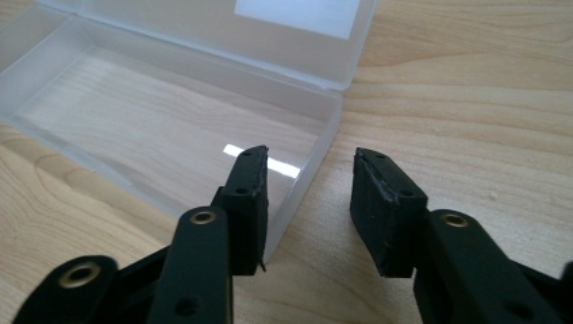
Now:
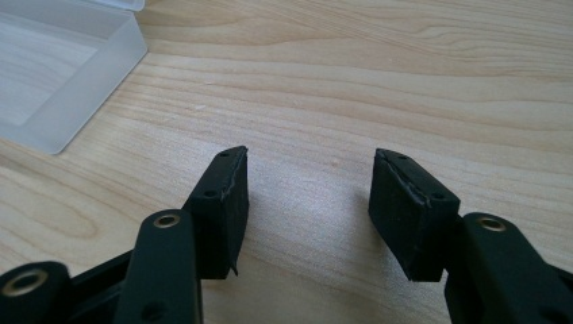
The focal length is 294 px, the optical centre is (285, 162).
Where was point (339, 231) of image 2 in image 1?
hidden
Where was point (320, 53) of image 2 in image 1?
[452, 72]
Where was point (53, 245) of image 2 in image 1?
hidden
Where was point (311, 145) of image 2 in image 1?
[462, 176]
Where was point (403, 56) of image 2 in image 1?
[551, 70]
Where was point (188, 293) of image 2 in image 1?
on the gripper
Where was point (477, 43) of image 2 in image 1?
out of view
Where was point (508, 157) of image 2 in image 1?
out of view
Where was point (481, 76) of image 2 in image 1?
out of view
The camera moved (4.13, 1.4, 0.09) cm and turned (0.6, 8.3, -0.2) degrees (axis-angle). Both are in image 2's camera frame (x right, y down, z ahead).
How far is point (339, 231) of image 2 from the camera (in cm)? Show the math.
Same point in image 1: hidden, so can't triangulate
Estimated depth ≈ 10.4 cm
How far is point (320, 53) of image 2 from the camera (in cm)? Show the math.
Same point in image 1: (452, 72)
Lens distortion: small
With the camera's turn undone = (452, 72) rotated by (-0.6, -8.3, 0.2) degrees = (399, 82)
Shift in x = 399 - 320 = 79 px
Pixels from centre = 399 - 285 = 114 px
Depth = (focal length * move right - pixels from centre * move ahead) / shift = (294 * 4.13 - 114 * 0.09) / 79 = (1214.22 - 10.26) / 79 = 1203.96 / 79 = 15.2 cm
